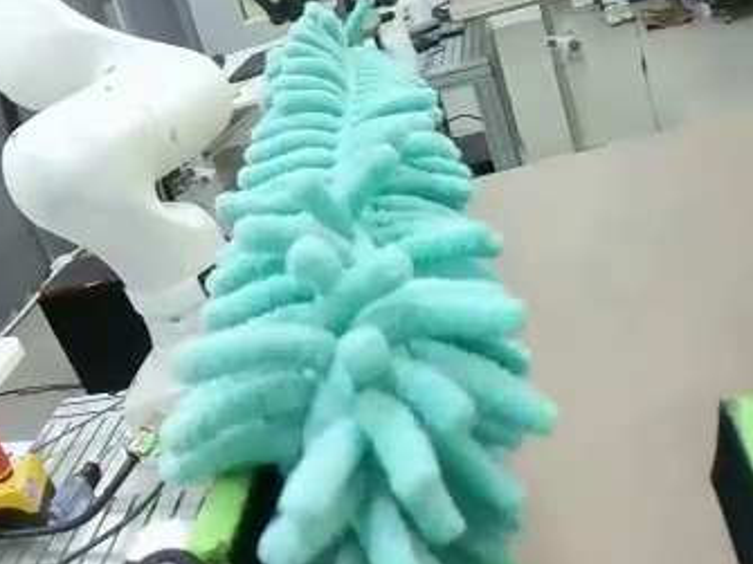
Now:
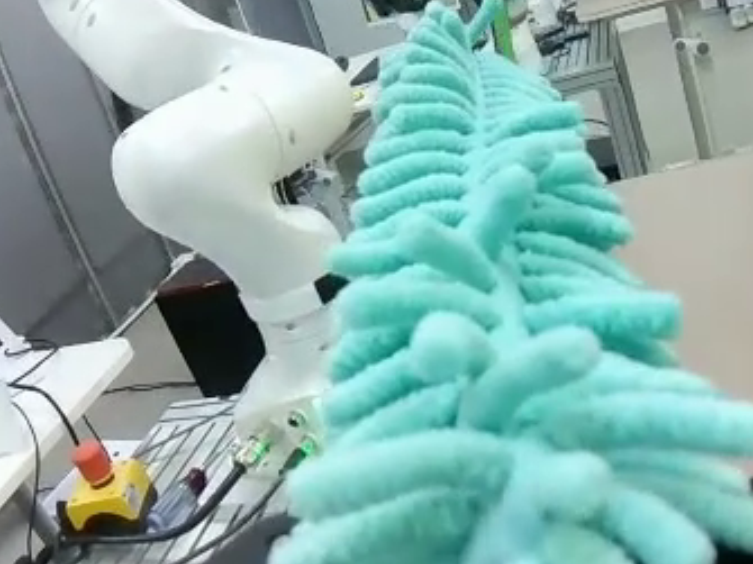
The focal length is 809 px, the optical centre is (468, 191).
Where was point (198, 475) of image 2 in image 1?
[93, 468]
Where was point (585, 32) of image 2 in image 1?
[460, 29]
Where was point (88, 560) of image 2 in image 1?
out of view
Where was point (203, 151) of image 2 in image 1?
[92, 150]
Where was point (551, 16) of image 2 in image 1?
[427, 13]
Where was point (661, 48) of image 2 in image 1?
[535, 44]
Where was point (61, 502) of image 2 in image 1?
out of view
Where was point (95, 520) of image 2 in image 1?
out of view
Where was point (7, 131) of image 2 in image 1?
out of view
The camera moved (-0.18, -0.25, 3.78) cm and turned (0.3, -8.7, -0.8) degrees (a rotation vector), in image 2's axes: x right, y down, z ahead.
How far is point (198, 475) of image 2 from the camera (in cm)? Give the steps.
Match in image 1: (93, 468)
Lens distortion: too large to triangulate
Estimated depth ~ 81.6 cm
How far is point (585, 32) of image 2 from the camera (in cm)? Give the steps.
Match in image 1: (460, 29)
Lens distortion: small
With the camera's turn undone = (460, 29) rotated by (-0.3, 8.7, 0.8) degrees = (586, 33)
Parallax in x = 586 - 585 = 1 px, too small to triangulate
Estimated depth ~ 258.5 cm
